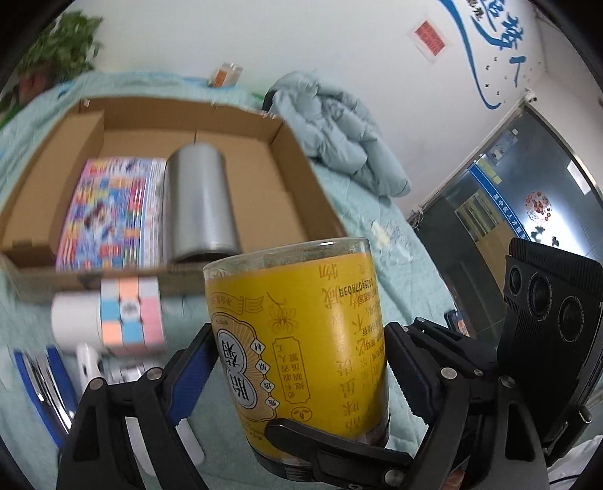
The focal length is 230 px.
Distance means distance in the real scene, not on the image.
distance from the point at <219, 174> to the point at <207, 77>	78.1 centimetres
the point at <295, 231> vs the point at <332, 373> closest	the point at <332, 373>
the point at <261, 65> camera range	69.0 centimetres
